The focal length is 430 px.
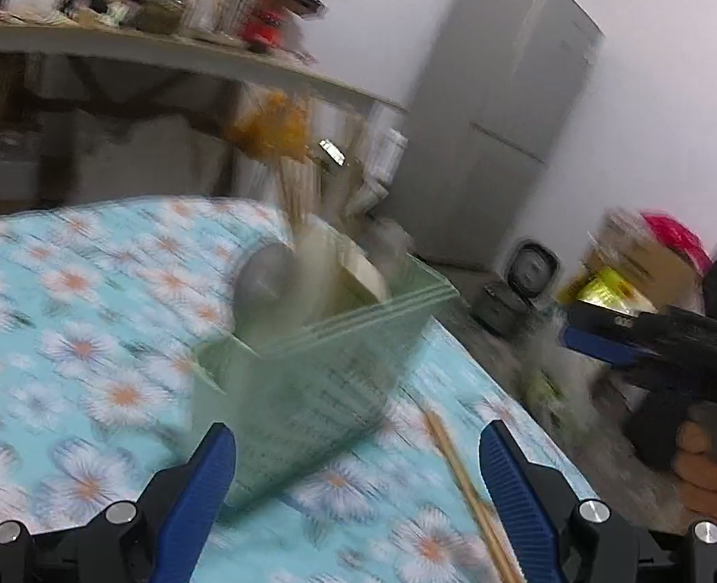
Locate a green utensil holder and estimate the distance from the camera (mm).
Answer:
[314,366], 209 mm

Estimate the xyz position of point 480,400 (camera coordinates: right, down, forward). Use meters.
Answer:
(0.132, 0.117, 0.437)

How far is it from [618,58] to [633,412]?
190.1 cm

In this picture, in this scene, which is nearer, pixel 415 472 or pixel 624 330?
pixel 624 330

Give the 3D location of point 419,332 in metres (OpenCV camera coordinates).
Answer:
(0.043, 0.029, 0.301)

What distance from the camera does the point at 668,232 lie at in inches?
56.78

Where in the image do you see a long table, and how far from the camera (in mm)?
[114, 43], 559 mm

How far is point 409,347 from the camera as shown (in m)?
0.305

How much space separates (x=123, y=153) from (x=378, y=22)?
1595mm

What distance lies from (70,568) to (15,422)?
0.233 meters

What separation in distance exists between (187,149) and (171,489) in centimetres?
139.9

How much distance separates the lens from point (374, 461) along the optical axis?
31.6 centimetres

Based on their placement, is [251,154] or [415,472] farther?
[251,154]

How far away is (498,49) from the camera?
1.735m

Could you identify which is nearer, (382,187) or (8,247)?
(8,247)

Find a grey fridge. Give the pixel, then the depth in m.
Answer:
(502,119), 1.869 m

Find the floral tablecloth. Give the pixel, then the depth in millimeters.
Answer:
(80, 366), 274 millimeters

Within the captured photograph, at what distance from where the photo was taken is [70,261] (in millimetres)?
370

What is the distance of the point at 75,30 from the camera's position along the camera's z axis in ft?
1.651

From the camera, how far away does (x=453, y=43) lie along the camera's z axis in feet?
6.521

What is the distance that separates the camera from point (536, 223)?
2312 mm

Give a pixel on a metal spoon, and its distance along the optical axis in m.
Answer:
(263,288), 0.232 m
